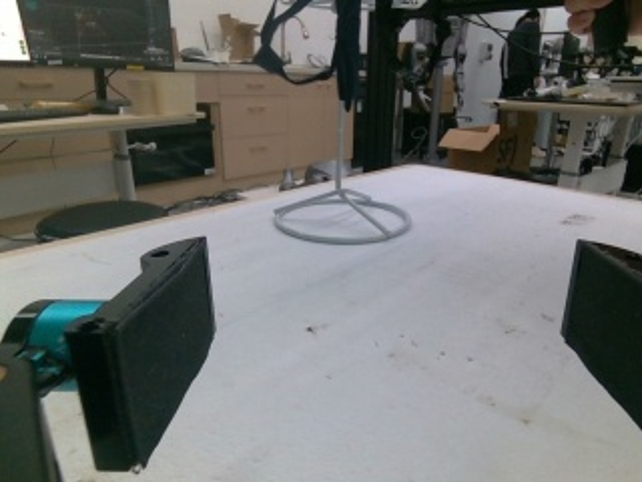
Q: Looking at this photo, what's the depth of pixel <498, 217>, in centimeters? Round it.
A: Pixel <498, 217> sits about 46 centimeters away.
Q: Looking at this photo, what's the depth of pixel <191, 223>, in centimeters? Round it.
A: Pixel <191, 223> sits about 43 centimeters away.
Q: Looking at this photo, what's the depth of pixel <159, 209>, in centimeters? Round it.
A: Pixel <159, 209> sits about 126 centimeters away.
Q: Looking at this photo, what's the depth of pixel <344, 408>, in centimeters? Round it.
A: Pixel <344, 408> sits about 19 centimeters away.
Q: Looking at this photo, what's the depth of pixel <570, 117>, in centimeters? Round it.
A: Pixel <570, 117> sits about 180 centimeters away.
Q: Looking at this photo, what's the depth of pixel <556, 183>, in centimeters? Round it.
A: Pixel <556, 183> sits about 201 centimeters away.
